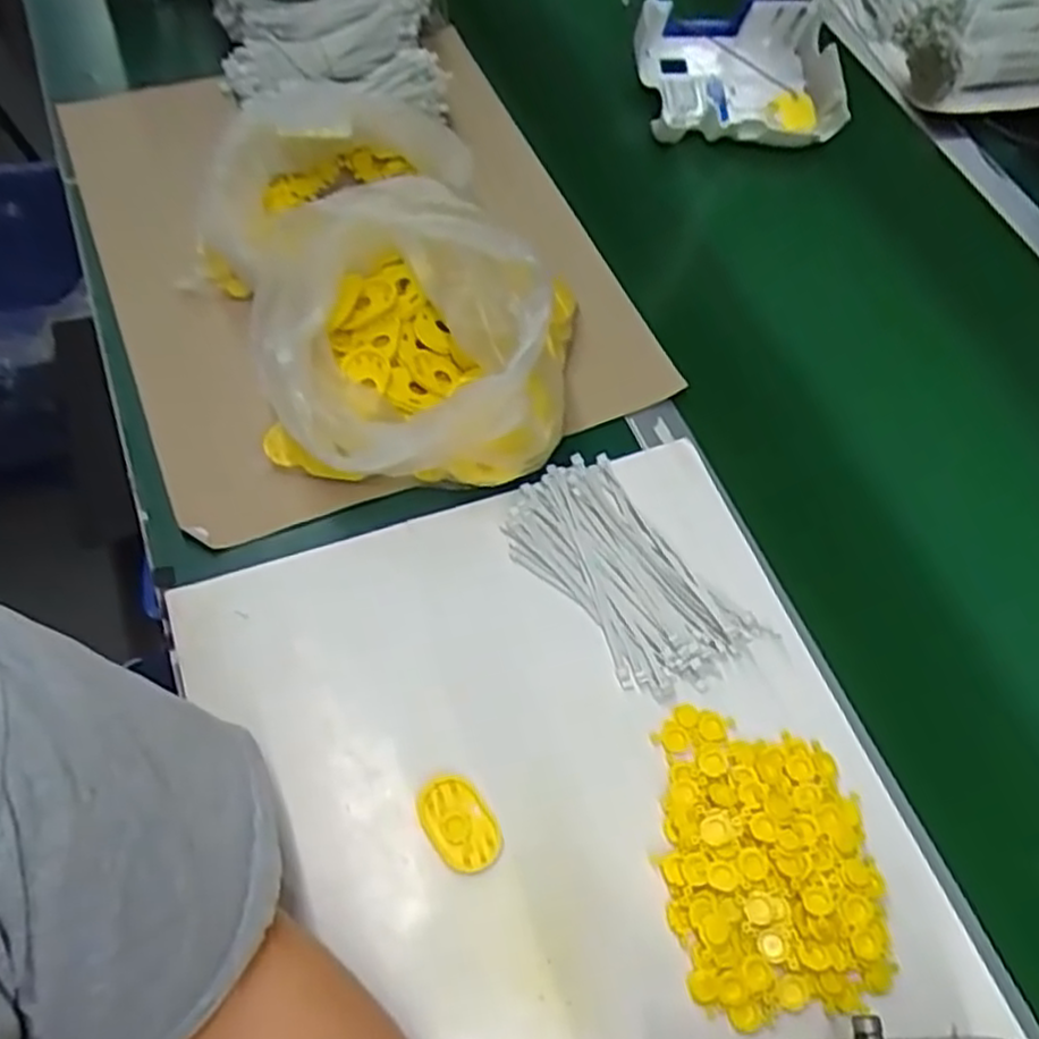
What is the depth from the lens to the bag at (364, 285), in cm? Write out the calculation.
Edge pixels: (349, 86), (349, 482)
Physical size parallel to the image plane ≈ 29.3 cm
Apparent size = 482 − 86 = 396 px
Focal length ≈ 830 px
Distance = focal length × physical size ÷ apparent size = 830 × 29.3 ÷ 396 = 61.4 cm
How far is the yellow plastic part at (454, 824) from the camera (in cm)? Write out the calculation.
Edge pixels: (431, 778), (488, 869)
Physical size parallel to the image plane ≈ 6.2 cm
Apparent size = √((488 − 431)² + (869 − 778)²) = 107 px
Distance = focal length × physical size ÷ apparent size = 830 × 6.2 ÷ 107 = 48.1 cm
